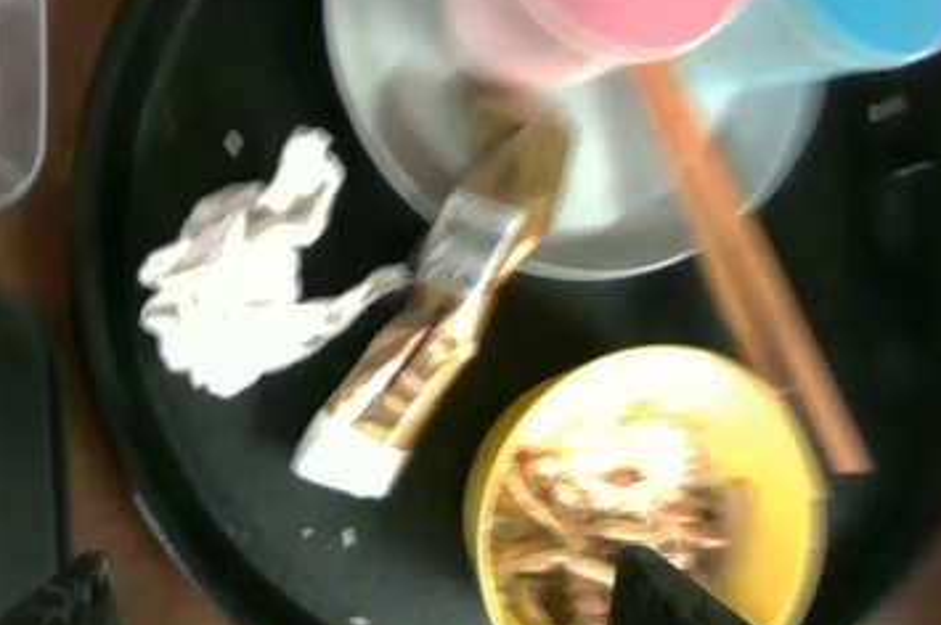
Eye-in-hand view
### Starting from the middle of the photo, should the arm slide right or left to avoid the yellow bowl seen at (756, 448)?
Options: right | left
left

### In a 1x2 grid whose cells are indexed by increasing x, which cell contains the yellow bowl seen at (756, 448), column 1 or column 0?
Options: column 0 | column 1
column 1

